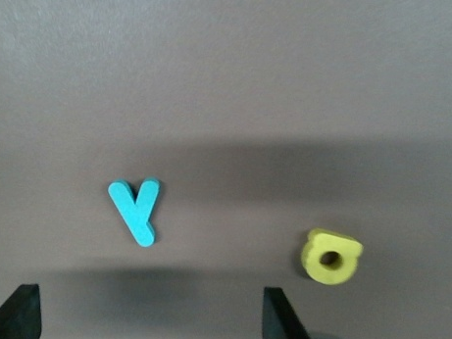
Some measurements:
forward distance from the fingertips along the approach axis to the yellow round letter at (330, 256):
27 mm
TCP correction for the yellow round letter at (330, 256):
Right: 87 mm and up: 7 mm
